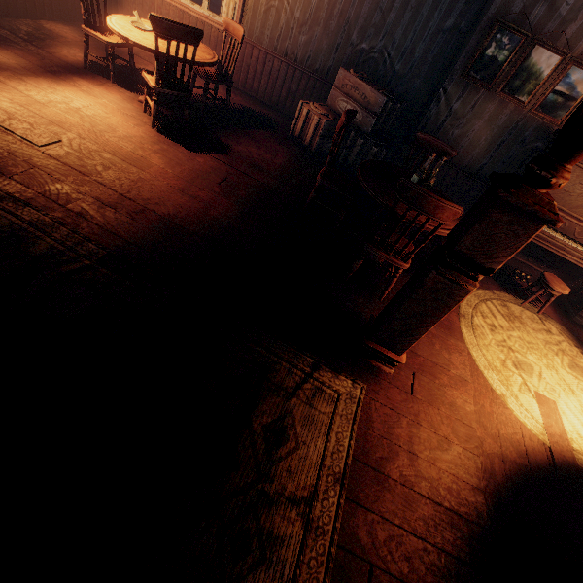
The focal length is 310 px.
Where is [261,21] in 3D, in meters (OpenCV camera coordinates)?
(-0.54, -5.00, 5.69)

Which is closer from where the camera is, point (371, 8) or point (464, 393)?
point (464, 393)

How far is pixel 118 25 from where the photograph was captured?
3.90 meters

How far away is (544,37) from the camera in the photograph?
3748 mm

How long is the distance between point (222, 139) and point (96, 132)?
1659mm

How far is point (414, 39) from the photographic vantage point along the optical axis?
201 inches

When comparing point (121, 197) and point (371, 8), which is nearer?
point (121, 197)

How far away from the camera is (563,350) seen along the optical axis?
3.93 meters

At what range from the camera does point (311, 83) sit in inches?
235

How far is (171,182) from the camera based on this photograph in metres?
3.48

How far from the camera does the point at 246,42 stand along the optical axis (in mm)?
5935

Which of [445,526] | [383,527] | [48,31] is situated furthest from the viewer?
[48,31]

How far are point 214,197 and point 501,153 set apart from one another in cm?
429

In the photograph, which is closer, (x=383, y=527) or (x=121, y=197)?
(x=383, y=527)

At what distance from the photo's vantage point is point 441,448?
2387 mm

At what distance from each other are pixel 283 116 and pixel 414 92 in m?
2.51

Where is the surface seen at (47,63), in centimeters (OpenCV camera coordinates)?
(-338, -317, 432)

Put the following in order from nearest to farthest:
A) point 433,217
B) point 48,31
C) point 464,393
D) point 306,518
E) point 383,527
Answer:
point 306,518 → point 383,527 → point 433,217 → point 464,393 → point 48,31

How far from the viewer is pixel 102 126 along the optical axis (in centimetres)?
374

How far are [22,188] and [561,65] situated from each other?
20.1ft

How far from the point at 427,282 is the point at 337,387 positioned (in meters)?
1.03

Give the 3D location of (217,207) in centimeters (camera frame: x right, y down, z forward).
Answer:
(-82, -94, 346)

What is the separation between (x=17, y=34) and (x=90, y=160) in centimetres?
341
